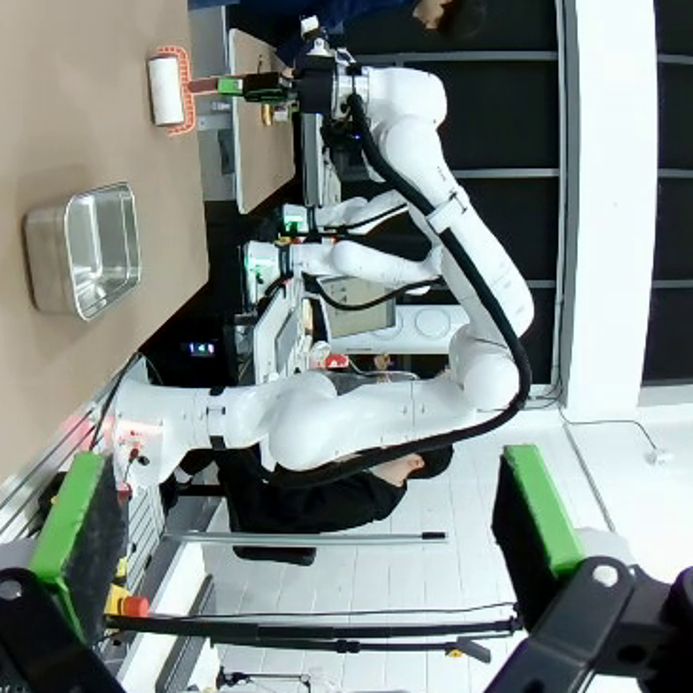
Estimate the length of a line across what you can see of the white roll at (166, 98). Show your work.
Actual span ≈ 10.4 cm
Endpoints: (162, 57), (169, 123)
Span in pixels = sqrt((169 - 162)^2 + (123 - 57)^2) = 66 px
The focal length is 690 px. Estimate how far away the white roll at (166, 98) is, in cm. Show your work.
Distance from the camera = focal length * actual span / span in pixels = 690 * 10.4 / 66 = 108.7 cm
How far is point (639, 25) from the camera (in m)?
3.605
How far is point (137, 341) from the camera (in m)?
0.936
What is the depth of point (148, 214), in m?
1.006
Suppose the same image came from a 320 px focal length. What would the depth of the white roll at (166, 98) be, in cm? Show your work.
Distance from the camera = focal length * actual span / span in pixels = 320 * 10.4 / 66 = 50.4 cm
